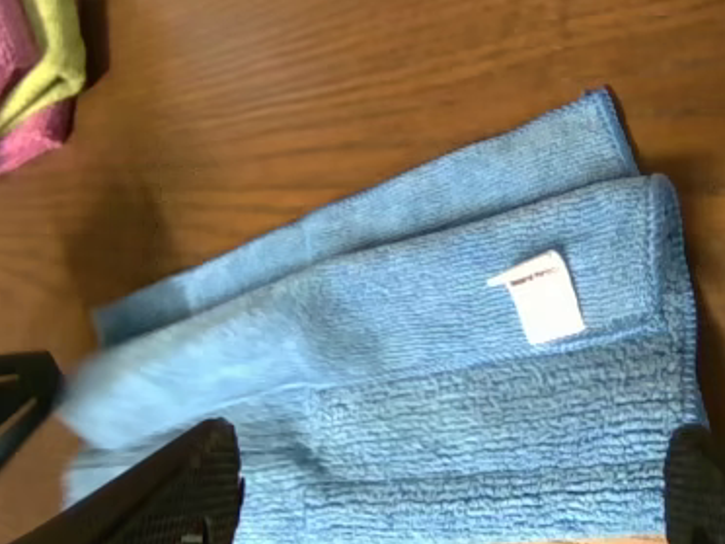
The gripper should line up with the blue terry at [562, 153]; which way should it move sideways?
Answer: right
Tell me whether the small white tag needs to go down or up in the image to reach the blue terry.
Answer: up
State whether the small white tag appears to the right or left of the fingertips in the image.
Answer: right
